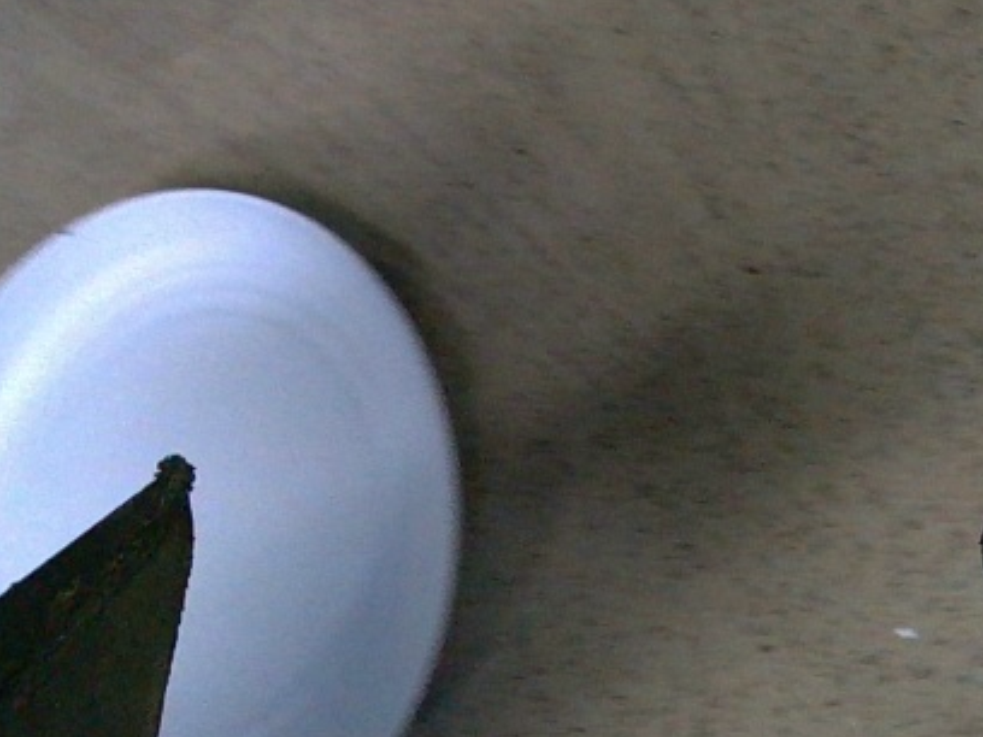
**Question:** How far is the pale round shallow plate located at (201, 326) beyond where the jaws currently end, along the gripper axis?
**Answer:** 21 centimeters

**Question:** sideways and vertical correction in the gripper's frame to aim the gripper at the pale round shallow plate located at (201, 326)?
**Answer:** 11 centimeters to the left and 11 centimeters down

